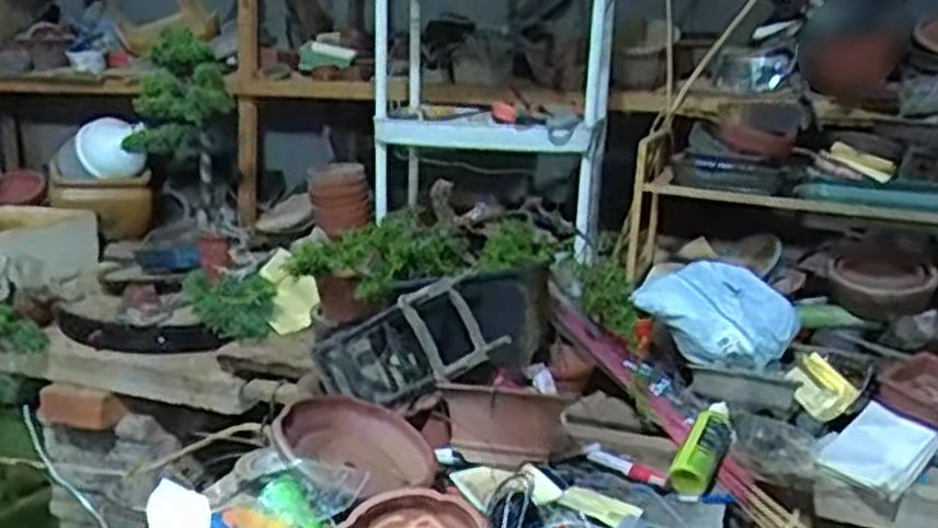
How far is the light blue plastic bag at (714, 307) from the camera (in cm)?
106.2
